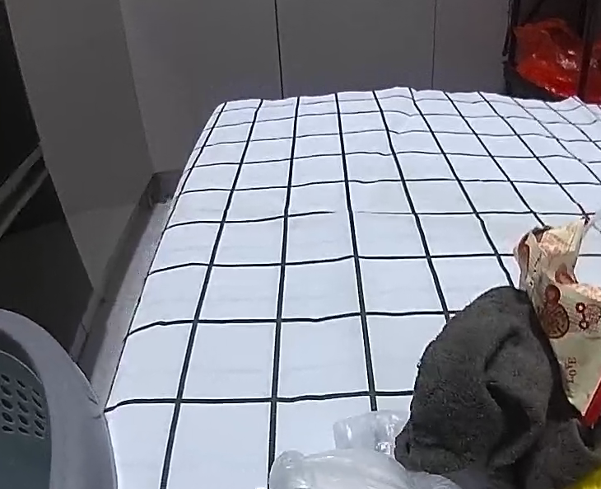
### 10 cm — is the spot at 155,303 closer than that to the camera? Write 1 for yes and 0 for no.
0

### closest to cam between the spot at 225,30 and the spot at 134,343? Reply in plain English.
Looking at the spot at 225,30 and the spot at 134,343, what sits nearer the lens is the spot at 134,343.

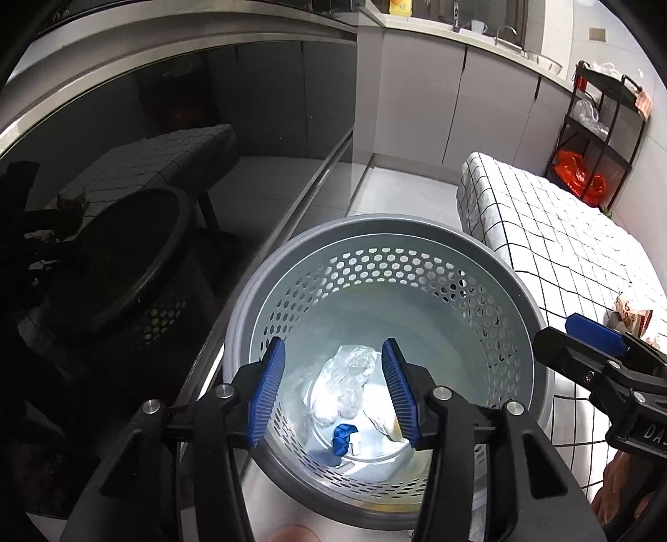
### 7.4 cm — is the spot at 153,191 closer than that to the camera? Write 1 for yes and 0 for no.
0

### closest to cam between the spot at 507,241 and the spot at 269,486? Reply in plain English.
Looking at the spot at 507,241 and the spot at 269,486, what sits nearer the lens is the spot at 507,241.

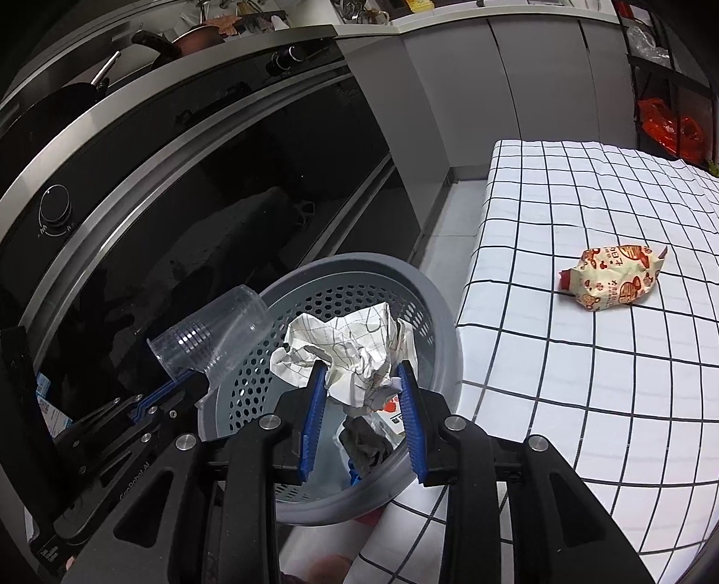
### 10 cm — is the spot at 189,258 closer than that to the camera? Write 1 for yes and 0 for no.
0

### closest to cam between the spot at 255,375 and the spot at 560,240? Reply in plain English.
Looking at the spot at 255,375 and the spot at 560,240, what sits nearer the lens is the spot at 560,240.

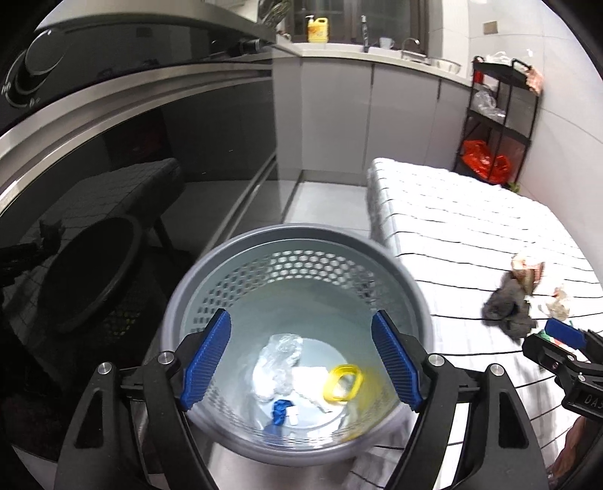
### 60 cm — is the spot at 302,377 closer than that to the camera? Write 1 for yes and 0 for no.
1

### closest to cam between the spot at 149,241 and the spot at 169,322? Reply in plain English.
Looking at the spot at 149,241 and the spot at 169,322, what sits nearer the lens is the spot at 169,322.

